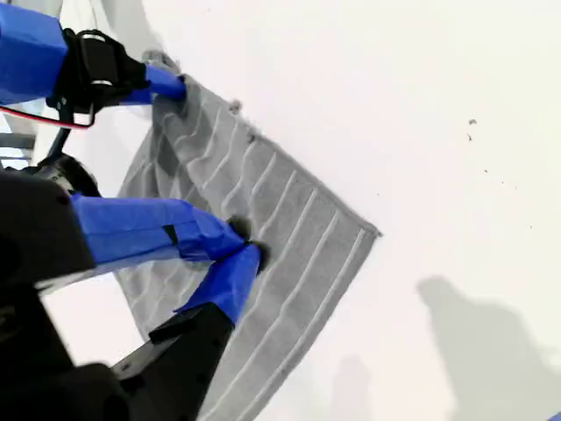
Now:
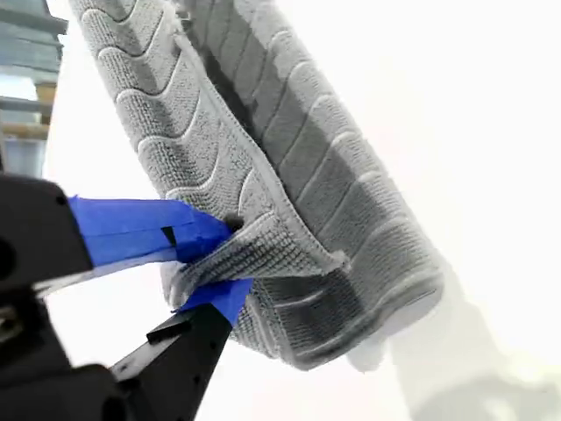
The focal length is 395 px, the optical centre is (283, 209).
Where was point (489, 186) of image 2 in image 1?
[369, 275]
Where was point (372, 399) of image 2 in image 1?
out of view
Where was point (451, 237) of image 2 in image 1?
[356, 308]
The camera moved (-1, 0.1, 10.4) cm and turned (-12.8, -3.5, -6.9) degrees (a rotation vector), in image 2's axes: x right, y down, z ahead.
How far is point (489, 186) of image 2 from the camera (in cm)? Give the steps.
In image 1: (369, 275)
Lens distortion: small
Corrected for the turn = (369, 275) rotated by (12.8, 3.5, 6.9) degrees = (390, 198)
Shift in x = 390 − 489 = -99 px
Pixels from centre = 390 − 283 = 107 px
Depth = (focal length × move right − pixels from centre × move ahead) / shift = (395 × (-1) − 107 × 10.4) / (-99) = (-395 − 1112.8) / (-99) = -1507.8 / (-99) = 15.2 cm
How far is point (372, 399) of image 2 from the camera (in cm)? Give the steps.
In image 1: out of view, so can't triangulate
Depth by eye ≈ 19.4 cm
